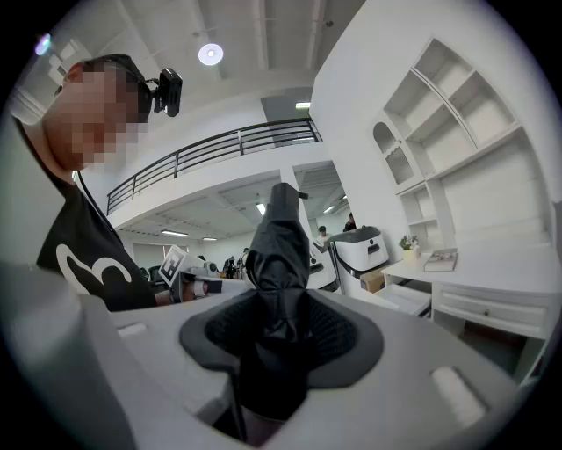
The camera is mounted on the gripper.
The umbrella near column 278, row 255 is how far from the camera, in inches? About 4.2 inches.
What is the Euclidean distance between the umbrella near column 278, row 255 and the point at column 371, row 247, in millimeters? About 1453 millimeters.
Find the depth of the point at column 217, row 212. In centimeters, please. About 383.2 centimeters.
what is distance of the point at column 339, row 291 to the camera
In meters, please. About 1.237 meters.
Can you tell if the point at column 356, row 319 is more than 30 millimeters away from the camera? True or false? True.
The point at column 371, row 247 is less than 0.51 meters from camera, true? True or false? False.
